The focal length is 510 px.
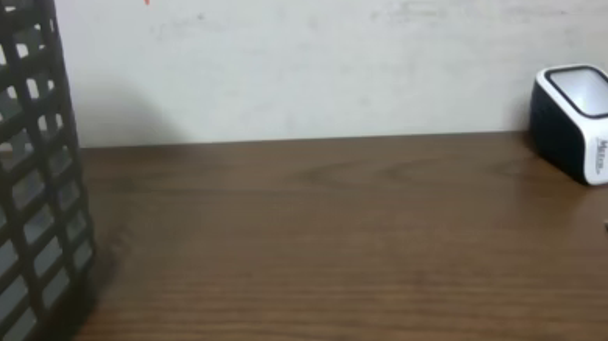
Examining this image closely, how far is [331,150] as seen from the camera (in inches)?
23.15

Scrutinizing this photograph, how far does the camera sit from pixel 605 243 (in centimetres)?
38.8

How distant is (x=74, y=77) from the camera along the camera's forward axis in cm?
60.4

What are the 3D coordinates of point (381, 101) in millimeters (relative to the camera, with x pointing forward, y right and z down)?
(600, 93, -81)

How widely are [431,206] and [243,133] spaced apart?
262 millimetres

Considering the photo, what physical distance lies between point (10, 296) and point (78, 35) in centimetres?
37.7

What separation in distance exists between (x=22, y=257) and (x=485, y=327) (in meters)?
0.278

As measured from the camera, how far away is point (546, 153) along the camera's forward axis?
0.522m

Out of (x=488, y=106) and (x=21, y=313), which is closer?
(x=21, y=313)

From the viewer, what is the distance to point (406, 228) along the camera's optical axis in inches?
17.05

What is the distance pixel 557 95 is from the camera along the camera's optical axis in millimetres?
482

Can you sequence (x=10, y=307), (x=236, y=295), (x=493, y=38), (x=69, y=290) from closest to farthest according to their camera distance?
(x=10, y=307)
(x=69, y=290)
(x=236, y=295)
(x=493, y=38)

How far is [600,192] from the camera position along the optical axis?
1.506 feet

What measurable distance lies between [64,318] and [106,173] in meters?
0.258

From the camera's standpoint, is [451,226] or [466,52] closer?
[451,226]

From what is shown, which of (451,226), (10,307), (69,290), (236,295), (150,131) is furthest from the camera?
(150,131)

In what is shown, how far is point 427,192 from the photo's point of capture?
48.6cm

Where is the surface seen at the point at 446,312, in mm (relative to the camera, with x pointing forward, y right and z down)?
(337, 99, 99)

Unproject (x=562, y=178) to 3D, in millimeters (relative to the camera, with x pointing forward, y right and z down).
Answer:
(490, 264, 7)

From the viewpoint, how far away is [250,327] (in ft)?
1.129

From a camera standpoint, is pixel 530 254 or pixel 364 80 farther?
pixel 364 80

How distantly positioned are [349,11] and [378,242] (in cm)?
26.8

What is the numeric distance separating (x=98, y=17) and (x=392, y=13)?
0.310 meters
